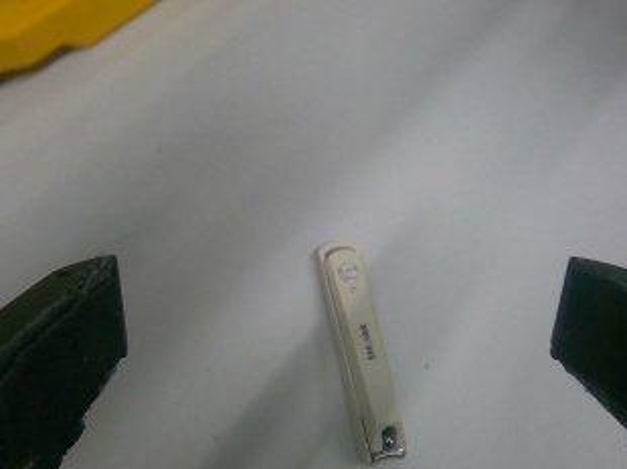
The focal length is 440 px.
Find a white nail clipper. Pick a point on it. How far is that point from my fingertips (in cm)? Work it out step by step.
Where the fingertips would meet: pixel (336, 271), depth ≈ 11.4 cm
White nail clipper: pixel (369, 389), depth ≈ 13.3 cm
Ahead = object depth - fingertip depth = 13.3 - 11.4 = 1.9 cm
Right of the fingertips ≈ 1.2 cm
Down from the fingertips ≈ 3.7 cm
Straight-line distance = √(ahead² + right² + down²) = √(1.9² + 1.2² + 3.7²) = 4.3 cm
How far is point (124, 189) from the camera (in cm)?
16.1
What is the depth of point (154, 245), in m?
0.155
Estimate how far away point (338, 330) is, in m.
0.148
